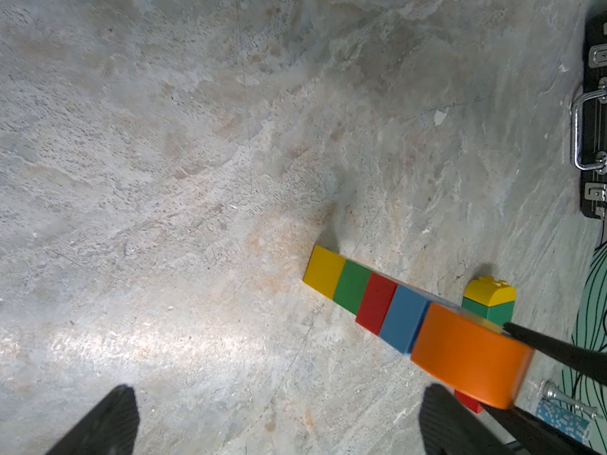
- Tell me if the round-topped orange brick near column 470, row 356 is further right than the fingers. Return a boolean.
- true
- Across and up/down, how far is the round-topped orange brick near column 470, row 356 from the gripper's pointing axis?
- right 9.4 cm, down 4.7 cm
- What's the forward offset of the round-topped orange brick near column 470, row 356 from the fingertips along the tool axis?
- 5.3 cm
